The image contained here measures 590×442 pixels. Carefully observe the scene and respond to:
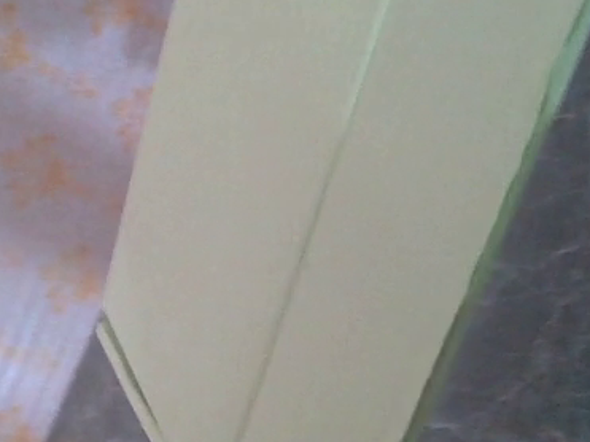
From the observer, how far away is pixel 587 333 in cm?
23.3

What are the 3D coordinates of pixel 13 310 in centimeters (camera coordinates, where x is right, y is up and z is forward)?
(-22.3, -7.1, 47.0)

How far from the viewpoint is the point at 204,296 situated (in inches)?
5.14

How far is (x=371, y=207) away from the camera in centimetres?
9.1

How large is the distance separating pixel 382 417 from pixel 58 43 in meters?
0.45

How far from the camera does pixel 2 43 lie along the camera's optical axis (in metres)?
0.43

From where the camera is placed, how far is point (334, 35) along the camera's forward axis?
0.11 m

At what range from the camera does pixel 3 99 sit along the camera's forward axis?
441 mm

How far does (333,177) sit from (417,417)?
39mm

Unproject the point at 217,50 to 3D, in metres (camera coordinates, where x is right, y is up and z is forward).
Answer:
(-0.018, 0.039, 0.146)

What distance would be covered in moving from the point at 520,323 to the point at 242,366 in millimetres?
171

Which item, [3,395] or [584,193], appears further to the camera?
[3,395]

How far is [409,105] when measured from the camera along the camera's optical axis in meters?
0.09

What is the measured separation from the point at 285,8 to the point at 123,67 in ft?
1.31

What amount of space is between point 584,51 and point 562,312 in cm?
11.3

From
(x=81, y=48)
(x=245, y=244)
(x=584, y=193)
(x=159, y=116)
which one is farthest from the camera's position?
(x=81, y=48)

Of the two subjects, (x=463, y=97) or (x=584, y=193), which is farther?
(x=584, y=193)

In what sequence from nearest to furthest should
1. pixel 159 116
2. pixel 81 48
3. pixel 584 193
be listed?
pixel 159 116 < pixel 584 193 < pixel 81 48

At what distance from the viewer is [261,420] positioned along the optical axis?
103mm

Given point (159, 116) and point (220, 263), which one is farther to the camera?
point (159, 116)

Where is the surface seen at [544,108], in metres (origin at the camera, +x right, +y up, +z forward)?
(0.026, 0.012, 0.071)

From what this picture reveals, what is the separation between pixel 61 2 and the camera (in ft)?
1.49

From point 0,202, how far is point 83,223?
0.07m
